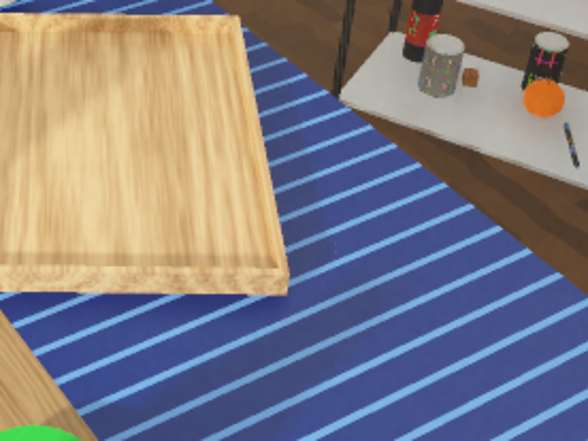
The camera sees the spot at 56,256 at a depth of 0.733 meters.
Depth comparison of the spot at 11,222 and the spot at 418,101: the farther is the spot at 418,101.
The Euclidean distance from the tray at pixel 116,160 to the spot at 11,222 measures 0.093 meters.
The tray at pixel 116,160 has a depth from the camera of 0.810 meters.
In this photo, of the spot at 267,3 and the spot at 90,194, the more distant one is the spot at 267,3.
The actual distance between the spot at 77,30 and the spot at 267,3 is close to 1.887 meters.
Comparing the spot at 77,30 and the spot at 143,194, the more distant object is the spot at 77,30.
